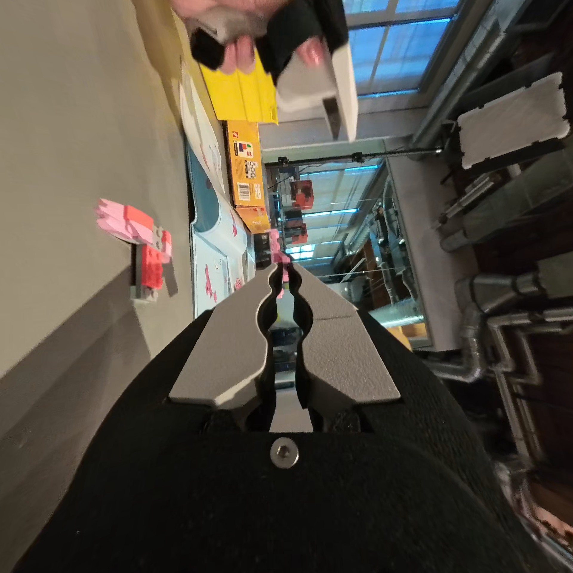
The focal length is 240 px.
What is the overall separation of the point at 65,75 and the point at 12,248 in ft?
0.289

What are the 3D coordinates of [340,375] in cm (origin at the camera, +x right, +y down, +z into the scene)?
(1.6, 2.6, 7.0)

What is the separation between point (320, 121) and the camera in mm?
3307

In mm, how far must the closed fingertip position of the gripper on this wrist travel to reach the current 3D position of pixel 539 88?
1209

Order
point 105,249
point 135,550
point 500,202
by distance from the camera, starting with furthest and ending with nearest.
point 500,202 > point 105,249 > point 135,550

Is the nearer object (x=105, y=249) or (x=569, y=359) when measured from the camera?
(x=105, y=249)

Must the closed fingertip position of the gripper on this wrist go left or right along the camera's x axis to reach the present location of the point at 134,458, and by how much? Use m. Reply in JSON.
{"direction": "left", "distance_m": 0.033}

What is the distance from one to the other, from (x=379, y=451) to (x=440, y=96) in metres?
3.678

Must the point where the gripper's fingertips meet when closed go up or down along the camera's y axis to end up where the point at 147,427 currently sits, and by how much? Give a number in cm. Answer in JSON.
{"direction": "down", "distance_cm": 4.8}

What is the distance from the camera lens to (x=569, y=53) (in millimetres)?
1812

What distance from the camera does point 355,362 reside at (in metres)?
0.075

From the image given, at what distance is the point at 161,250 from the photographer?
0.522 ft

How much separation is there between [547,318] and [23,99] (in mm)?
2829

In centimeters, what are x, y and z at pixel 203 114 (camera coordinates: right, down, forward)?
(-11.2, -23.1, 32.3)

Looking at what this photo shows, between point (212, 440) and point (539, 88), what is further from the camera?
point (539, 88)

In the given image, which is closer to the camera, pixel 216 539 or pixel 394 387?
pixel 216 539

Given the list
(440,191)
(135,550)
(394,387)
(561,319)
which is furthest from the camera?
(440,191)

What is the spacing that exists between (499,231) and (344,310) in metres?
2.925

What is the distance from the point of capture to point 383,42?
261.8 centimetres

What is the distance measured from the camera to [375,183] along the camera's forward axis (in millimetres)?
4810

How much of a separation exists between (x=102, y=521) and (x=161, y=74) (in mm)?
293

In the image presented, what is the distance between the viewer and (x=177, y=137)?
230 millimetres

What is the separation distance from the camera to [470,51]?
2.170 metres

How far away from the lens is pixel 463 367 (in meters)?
2.612

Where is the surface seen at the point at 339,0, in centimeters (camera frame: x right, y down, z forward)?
(3.6, -19.2, 16.1)

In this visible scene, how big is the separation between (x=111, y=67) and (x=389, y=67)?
154.44 inches

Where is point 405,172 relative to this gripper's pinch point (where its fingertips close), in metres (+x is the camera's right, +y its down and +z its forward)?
(1.631, -1.552, 3.135)
